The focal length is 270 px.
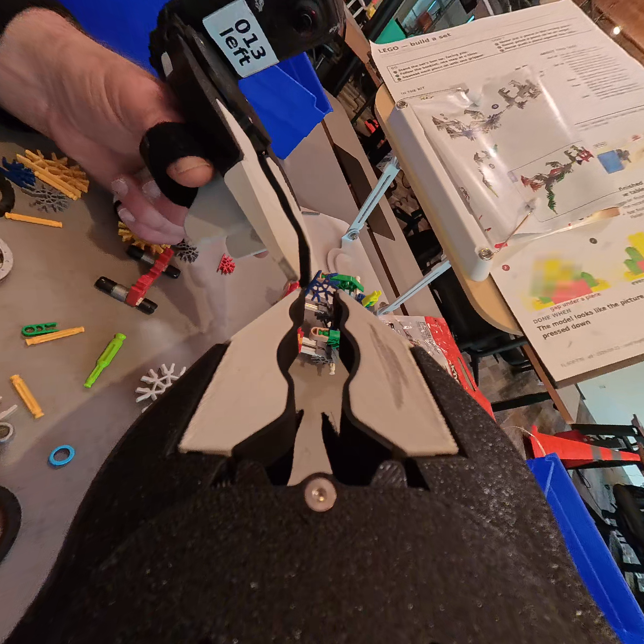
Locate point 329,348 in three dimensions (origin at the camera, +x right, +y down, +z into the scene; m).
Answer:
(0.007, 0.027, 0.272)

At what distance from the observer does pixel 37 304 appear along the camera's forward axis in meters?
0.164

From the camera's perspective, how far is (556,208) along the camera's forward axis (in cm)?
25.9

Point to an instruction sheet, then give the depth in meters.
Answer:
(522, 157), 0.277 meters

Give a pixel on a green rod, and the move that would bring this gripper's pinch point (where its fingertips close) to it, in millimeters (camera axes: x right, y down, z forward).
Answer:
(104, 359), offset (-137, 38, 17)

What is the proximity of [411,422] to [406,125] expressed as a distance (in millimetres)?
316

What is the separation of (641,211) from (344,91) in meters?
3.324

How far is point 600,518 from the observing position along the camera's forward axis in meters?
2.639

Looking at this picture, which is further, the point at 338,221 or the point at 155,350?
the point at 338,221

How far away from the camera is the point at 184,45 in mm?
135

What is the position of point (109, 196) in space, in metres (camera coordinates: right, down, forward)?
(-0.174, -0.103, 0.222)

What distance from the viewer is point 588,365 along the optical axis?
0.701ft

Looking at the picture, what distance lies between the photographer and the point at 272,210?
0.467ft

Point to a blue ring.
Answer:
(62, 455)

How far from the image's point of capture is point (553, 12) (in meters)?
0.350

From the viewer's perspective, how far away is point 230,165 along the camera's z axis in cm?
13.5

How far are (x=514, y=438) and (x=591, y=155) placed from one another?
10.004ft

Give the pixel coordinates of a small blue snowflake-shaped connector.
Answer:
(319, 287)

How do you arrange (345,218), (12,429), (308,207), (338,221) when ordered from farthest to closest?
(345,218), (338,221), (308,207), (12,429)

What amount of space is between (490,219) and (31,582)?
372 millimetres

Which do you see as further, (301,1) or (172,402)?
(301,1)
